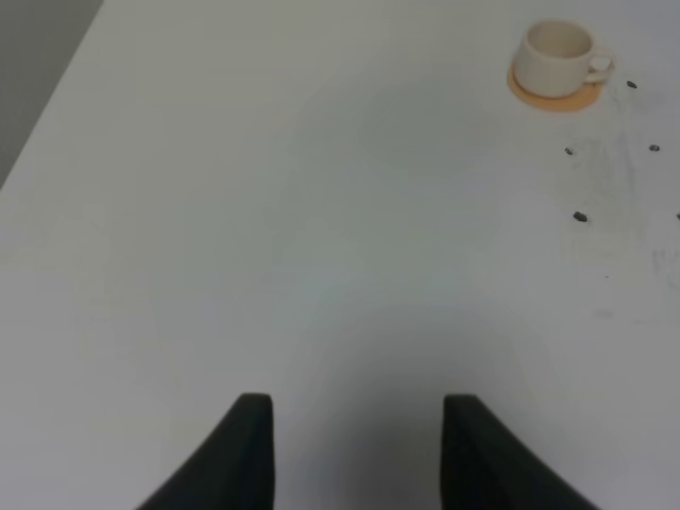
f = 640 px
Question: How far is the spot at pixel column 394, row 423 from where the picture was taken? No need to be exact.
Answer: 36 centimetres

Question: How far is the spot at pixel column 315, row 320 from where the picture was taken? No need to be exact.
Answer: 40 centimetres

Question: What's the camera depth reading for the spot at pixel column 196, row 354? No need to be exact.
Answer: 38 centimetres

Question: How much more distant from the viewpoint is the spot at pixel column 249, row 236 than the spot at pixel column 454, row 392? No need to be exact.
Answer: 7 centimetres

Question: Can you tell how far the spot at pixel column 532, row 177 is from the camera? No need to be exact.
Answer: 47 centimetres

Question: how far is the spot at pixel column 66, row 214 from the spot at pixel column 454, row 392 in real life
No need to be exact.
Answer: 29 centimetres

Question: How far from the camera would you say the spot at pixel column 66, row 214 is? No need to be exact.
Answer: 45 centimetres

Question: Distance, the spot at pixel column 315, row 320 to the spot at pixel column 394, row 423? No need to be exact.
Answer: 8 centimetres

